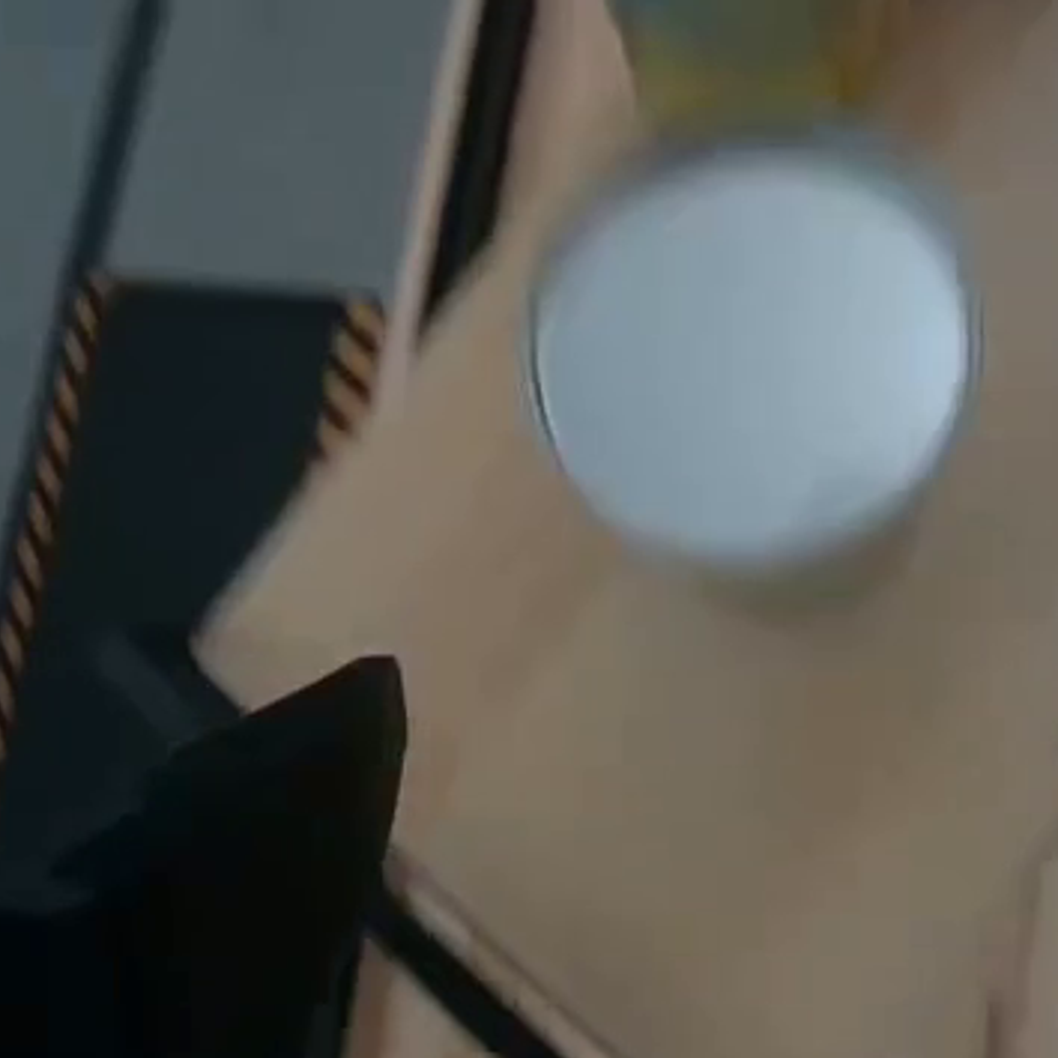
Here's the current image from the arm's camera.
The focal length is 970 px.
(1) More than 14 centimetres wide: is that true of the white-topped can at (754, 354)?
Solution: no
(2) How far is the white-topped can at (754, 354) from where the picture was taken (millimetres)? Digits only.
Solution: 140
